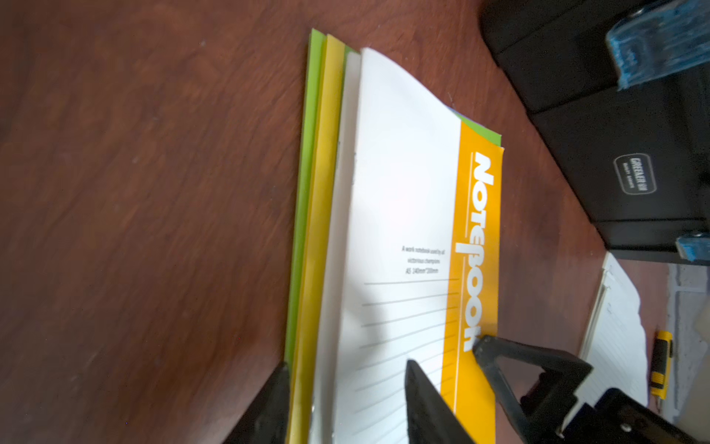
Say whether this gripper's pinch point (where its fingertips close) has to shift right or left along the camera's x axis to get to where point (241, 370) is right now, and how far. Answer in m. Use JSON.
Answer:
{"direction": "left", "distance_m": 0.047}

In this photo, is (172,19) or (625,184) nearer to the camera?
(172,19)

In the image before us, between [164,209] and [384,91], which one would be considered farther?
[384,91]

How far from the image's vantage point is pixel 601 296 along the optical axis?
1.084 ft

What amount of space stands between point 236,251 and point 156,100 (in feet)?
0.207

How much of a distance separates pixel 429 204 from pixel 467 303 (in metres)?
0.076

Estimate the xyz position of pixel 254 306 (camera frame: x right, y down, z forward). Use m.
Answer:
(-0.042, 0.032, 0.111)

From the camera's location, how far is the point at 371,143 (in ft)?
0.389

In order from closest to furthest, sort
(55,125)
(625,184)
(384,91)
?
(55,125), (384,91), (625,184)

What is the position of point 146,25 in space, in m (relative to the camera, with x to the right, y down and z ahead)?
(-0.079, -0.074, 0.097)

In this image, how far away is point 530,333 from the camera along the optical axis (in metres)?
0.236

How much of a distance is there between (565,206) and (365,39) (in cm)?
29.3

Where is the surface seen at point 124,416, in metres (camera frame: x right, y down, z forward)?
(-0.080, 0.062, 0.088)

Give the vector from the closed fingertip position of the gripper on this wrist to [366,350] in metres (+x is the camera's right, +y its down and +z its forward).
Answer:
(0.008, 0.005, 0.026)

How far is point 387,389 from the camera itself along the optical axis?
0.131 metres

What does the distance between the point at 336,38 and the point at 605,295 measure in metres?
0.439

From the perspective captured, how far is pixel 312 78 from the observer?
0.123m

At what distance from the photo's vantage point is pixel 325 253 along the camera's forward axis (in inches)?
4.69

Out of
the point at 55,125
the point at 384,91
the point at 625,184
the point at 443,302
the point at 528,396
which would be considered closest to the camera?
the point at 55,125

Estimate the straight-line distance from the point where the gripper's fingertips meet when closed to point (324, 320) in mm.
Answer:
26

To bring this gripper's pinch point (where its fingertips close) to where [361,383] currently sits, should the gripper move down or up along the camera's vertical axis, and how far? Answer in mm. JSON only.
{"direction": "down", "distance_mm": 19}

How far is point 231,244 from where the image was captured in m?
0.107

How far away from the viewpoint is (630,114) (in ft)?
0.651

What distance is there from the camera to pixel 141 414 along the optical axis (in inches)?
3.57

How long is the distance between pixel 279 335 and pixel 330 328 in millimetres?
24
